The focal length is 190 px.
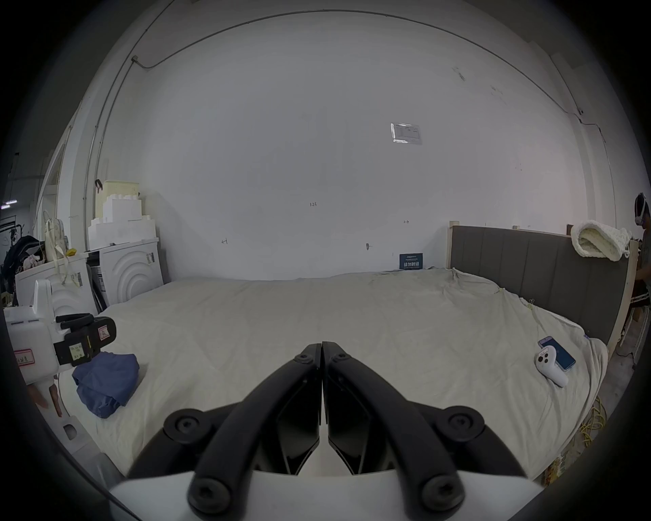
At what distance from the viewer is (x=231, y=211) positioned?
1196mm

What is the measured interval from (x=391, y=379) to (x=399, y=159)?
1.257 metres

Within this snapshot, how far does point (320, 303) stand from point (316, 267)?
19.18 inches

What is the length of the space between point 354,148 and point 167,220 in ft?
5.029

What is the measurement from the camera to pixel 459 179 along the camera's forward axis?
1.122 metres

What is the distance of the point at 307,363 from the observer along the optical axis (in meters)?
0.081

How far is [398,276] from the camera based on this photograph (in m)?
1.064

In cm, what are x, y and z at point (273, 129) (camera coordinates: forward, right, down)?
(108.9, -35.5, -90.0)

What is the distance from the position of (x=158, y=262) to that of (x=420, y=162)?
6.772ft

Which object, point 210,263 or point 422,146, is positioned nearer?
point 422,146

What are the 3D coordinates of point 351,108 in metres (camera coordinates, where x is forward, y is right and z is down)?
(1.052, 0.174, -1.047)

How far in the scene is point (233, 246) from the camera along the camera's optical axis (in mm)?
1239

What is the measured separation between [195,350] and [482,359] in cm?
78.2

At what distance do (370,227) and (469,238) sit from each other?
0.623 m

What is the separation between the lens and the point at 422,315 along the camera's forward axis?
60.5 cm

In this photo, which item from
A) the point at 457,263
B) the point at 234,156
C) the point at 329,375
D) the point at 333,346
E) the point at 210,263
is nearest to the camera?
the point at 329,375

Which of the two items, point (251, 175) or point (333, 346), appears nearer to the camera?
point (333, 346)

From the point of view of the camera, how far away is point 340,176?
3.772ft

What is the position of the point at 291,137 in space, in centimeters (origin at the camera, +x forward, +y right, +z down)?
(110.2, -22.9, -82.0)

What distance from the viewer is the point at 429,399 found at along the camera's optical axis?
280 millimetres

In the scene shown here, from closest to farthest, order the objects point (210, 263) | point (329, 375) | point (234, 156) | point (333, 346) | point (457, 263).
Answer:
point (329, 375)
point (333, 346)
point (457, 263)
point (234, 156)
point (210, 263)

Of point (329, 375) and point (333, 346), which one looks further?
point (333, 346)

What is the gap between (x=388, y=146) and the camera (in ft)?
3.611
